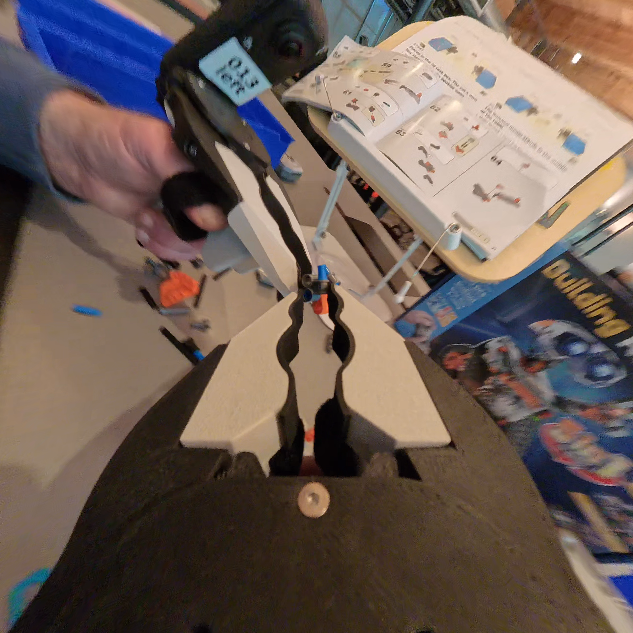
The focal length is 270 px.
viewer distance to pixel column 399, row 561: 4.2 cm
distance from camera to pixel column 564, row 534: 17.1 cm
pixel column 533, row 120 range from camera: 31.2 cm
